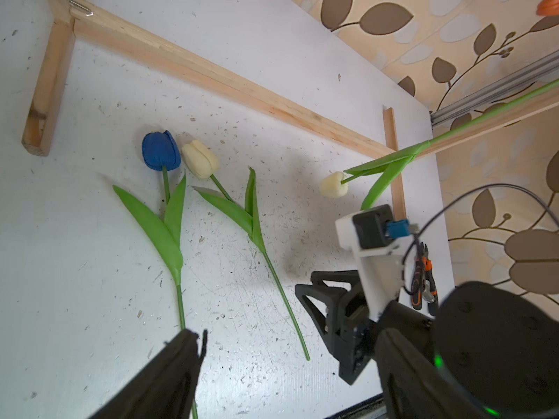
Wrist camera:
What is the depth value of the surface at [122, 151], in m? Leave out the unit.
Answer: 0.268
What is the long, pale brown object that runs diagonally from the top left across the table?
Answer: It is a long strip of wood.
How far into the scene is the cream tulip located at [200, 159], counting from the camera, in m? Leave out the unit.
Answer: 0.295
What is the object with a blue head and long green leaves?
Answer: An artificial-looking tulip
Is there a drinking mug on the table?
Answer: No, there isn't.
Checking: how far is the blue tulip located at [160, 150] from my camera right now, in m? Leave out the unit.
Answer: 0.269
